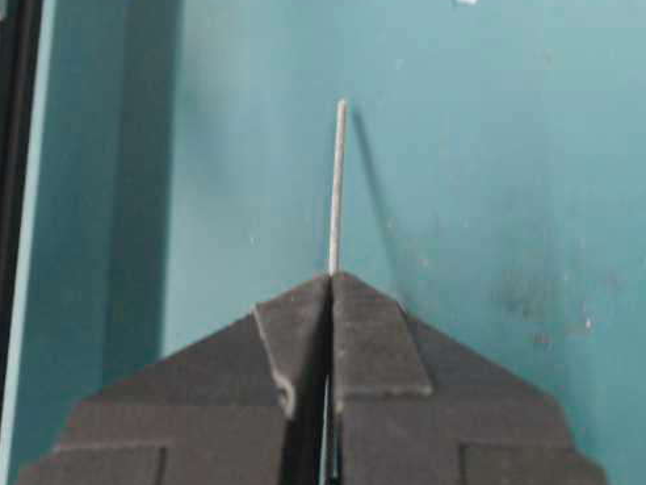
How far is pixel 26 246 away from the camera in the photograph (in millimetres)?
208

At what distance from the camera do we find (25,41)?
0.194 metres

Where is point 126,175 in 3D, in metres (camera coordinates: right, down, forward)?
(-0.048, -0.016, 0.211)

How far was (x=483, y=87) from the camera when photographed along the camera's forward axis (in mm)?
208

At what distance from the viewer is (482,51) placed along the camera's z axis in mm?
211

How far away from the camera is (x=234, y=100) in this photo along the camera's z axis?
8.41 inches

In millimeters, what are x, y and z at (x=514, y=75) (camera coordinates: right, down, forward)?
(47, -41, 208)

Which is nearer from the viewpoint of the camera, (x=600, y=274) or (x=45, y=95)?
(x=600, y=274)

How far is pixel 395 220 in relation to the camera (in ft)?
0.661

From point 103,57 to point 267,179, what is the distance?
0.179 feet

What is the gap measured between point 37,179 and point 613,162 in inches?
5.49

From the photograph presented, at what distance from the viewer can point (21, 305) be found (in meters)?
0.204

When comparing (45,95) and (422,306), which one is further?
(45,95)

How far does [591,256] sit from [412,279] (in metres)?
0.041

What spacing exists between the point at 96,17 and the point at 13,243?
0.070 metres

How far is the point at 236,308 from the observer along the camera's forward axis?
0.199 m

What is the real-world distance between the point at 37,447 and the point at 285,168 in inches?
3.39

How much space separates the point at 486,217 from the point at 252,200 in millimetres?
56

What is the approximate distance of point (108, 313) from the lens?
0.662 feet

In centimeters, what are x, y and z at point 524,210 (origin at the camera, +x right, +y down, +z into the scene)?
(4.7, -0.7, 19.9)
